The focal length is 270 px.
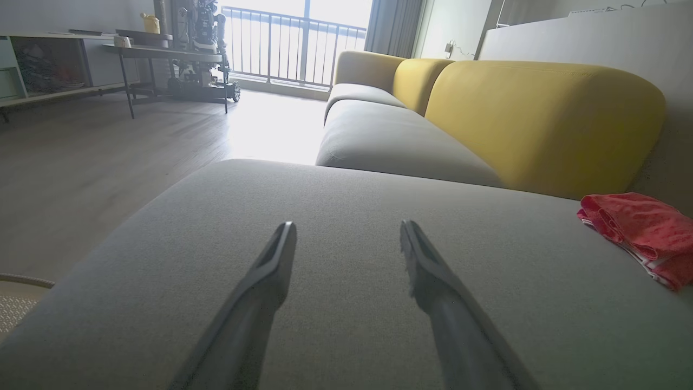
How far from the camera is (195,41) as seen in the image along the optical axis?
8.300 feet

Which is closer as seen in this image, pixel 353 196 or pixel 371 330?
pixel 371 330

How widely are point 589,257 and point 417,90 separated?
1821 mm

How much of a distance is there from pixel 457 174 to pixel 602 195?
14.19 inches

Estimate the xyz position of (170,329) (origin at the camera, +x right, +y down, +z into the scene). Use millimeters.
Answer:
(-148, 103, 216)

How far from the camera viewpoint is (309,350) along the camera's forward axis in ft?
0.721

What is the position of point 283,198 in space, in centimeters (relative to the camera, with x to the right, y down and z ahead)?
(-9.8, -1.2, 40.7)

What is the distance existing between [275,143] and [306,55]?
2530mm

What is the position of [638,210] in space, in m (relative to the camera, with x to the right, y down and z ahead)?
(0.490, 0.008, 0.423)

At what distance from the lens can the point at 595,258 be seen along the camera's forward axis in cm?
37.4

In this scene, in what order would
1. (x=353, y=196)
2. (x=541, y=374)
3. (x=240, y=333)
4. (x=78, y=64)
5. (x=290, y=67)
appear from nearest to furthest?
(x=240, y=333), (x=541, y=374), (x=353, y=196), (x=78, y=64), (x=290, y=67)

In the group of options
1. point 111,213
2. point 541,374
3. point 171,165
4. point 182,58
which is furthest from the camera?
point 182,58

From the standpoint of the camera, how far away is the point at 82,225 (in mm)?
882

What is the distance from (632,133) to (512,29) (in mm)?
1156

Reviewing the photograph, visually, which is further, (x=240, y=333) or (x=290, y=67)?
(x=290, y=67)

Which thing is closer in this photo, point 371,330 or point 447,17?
point 371,330

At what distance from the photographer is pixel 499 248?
0.360 meters

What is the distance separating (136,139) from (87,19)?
5.155 feet

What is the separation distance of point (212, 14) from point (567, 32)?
2.981 m

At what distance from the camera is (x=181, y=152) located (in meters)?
1.521

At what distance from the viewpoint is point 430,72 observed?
5.876 ft

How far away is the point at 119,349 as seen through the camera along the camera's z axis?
0.200 m

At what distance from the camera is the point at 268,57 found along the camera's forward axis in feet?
12.294
